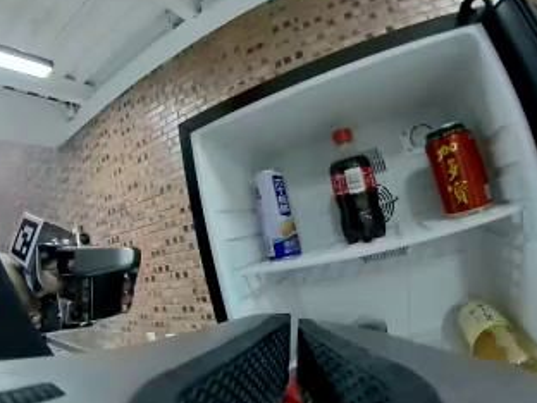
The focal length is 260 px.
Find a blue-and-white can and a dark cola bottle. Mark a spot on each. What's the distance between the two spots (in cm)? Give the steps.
Blue-and-white can: pixel (279, 214), depth ≈ 40.9 cm
Dark cola bottle: pixel (353, 198), depth ≈ 37.5 cm
Gap in the image plane ≈ 11.4 cm
Depth gap = 40.9 - 37.5 = 3.4 cm
Straight-line distance = √(gap in the image plane² + depth gap²) = √(11.4² + 3.4²) = 11.9 cm
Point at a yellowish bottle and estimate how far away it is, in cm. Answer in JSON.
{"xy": [494, 334], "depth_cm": 27.2}
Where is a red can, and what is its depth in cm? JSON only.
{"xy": [455, 171], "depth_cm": 31.7}
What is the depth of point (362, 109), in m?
0.41
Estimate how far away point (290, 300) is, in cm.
48.1
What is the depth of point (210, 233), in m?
0.35
